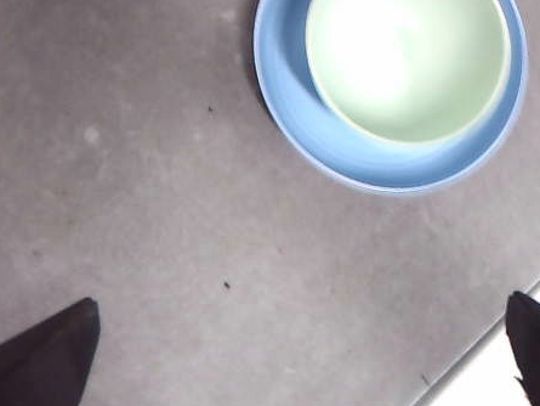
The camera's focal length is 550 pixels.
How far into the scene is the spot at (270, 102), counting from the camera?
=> 14.6 inches.
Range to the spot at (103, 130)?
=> 14.9 inches.
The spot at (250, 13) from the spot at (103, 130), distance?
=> 5.2 inches.
